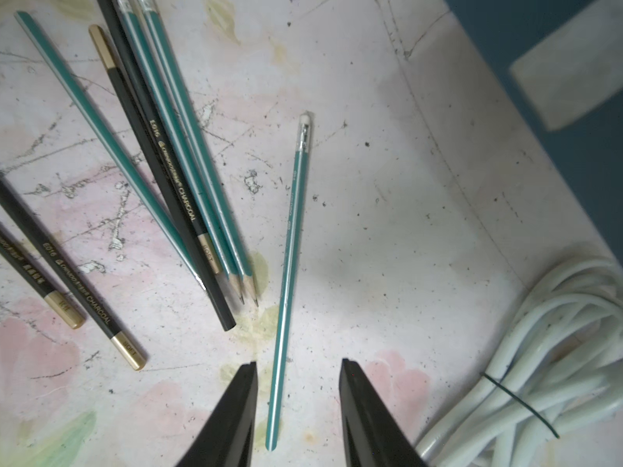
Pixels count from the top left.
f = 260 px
What depth does the camera see the floral mat @ <391, 242> at (centimeters)? No need to be exact. Number only.

16

How far do you reckon the floral mat @ <391, 242> is from the single pencil @ <292, 242> (centimeters)? No need to be exact. Number only.

6

Compute the depth of the point at <51, 367> in camera coordinates. (in centimeters) No need to be exact. Number only.

16

Is the point at <263, 23> less than 19 centimetres away from where the picture was taken? Yes or no?

Yes.

Depth to the point at <265, 303>, please. (in centimeters) No need to be exact. Number only.

16

At what distance from the camera does the single pencil @ <292, 242> appear (centimeters)? No need to be exact. Number only.

15

